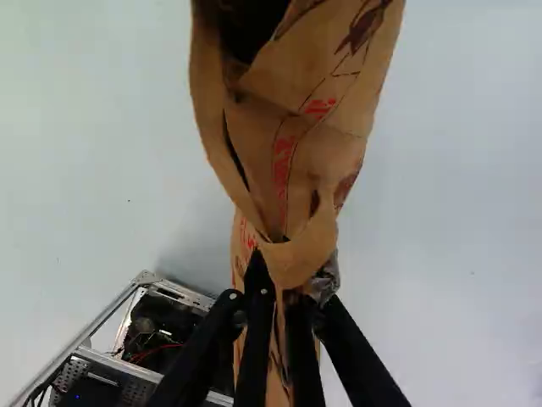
Query: Tell me how far into the scene pixel <484, 316> sits, measured from the camera. Give it in inches. Leave out the unit.
Result: 30.1
Query: So how far away from us is pixel <136, 100> in this picture, in inches? Leave out the unit.
Result: 21.1
Query: Pixel <367, 326> — depth, in inches? Leave out the unit.
Result: 29.7
